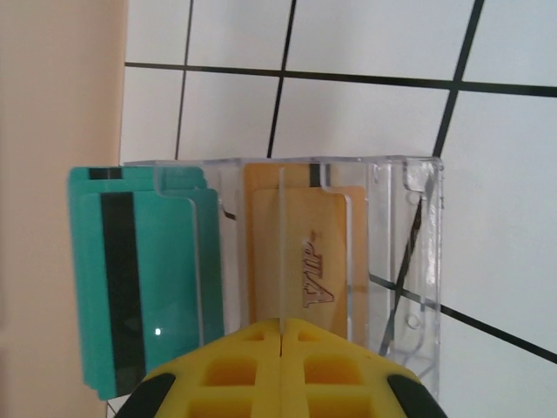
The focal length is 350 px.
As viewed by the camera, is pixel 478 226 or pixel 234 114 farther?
pixel 234 114

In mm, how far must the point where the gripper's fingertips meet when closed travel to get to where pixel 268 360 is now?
25

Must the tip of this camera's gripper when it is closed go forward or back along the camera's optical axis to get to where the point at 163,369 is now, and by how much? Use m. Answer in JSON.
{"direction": "back", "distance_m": 0.028}

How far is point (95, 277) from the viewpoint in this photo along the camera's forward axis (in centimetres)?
12.8

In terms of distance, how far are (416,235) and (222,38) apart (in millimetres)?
185

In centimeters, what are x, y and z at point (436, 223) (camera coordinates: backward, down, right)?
(-15.8, 0.6, 7.4)

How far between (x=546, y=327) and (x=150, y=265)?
16.0 cm

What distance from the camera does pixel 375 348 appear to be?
0.597 feet

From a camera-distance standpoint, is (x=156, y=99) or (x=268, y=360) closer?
(x=268, y=360)

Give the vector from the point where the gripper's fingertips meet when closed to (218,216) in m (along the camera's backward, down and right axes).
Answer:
(-0.054, -0.032, -0.027)

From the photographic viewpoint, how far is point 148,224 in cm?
13.3

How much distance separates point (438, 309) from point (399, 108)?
0.098 metres

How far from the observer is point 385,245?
0.574 ft

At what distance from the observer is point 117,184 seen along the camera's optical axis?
129 millimetres

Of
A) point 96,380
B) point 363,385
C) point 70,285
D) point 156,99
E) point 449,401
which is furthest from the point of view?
point 70,285

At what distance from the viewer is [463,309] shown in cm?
15.5

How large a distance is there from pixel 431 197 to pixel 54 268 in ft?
1.231

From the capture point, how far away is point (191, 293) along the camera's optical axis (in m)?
0.144

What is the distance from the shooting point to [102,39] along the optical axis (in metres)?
0.327

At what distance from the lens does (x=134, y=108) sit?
1.057ft

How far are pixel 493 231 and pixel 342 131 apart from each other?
0.087 m

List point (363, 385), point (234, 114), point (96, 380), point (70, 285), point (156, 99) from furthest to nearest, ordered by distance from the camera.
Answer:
point (70, 285)
point (156, 99)
point (234, 114)
point (96, 380)
point (363, 385)

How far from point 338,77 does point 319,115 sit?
22mm

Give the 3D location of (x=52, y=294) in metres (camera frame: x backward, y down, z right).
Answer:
(-0.369, 0.091, -0.243)

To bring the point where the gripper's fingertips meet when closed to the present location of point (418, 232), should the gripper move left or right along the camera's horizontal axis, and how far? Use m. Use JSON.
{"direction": "right", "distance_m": 0.066}

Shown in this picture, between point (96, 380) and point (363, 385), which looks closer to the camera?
point (363, 385)

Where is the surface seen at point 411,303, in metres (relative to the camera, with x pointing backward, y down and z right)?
(-0.169, 0.046, 0.066)
